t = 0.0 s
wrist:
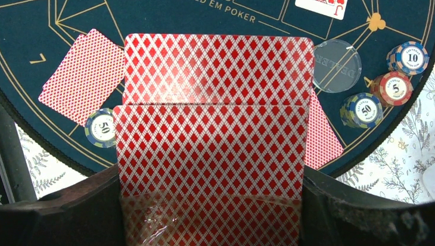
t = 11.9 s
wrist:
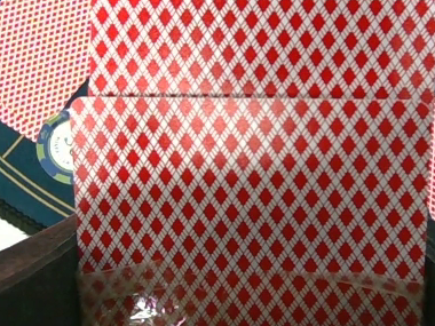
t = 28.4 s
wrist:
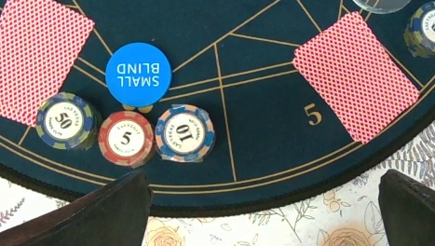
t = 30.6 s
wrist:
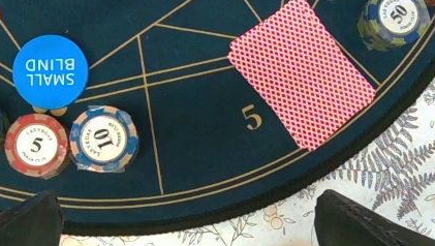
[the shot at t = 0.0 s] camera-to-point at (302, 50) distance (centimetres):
8.6
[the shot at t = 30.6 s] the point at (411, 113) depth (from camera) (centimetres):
32.3
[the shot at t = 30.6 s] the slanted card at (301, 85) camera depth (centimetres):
31.2
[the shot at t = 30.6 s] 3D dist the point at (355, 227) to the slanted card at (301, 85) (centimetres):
20.5
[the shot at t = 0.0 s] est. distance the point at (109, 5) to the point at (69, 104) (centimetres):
12.1
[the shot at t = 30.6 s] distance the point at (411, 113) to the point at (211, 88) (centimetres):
14.3
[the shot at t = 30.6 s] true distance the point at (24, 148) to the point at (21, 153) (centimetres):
0.3
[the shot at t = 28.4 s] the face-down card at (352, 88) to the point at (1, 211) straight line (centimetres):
28.8
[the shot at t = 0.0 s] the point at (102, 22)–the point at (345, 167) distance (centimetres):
33.1
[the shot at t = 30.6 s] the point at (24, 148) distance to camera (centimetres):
27.5
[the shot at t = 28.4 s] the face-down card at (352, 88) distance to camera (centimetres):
31.0
